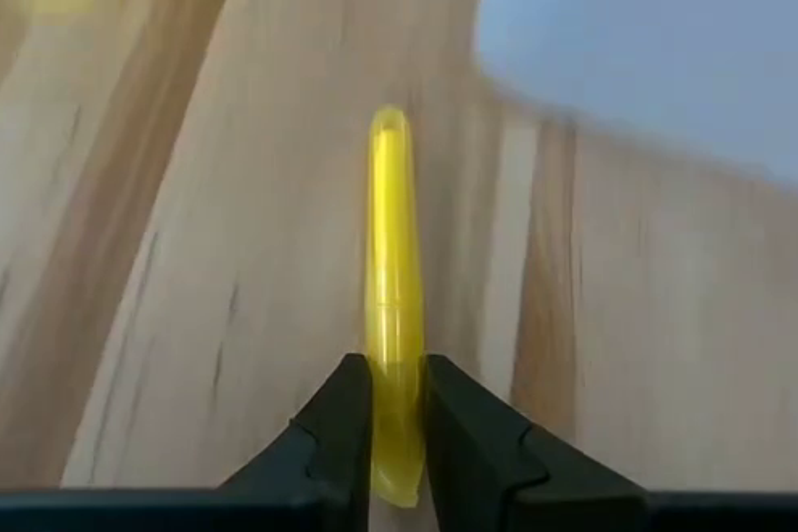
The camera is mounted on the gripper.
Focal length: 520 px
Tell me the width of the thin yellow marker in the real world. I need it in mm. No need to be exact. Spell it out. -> ten millimetres
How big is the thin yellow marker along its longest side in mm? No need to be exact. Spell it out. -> seventy-three millimetres
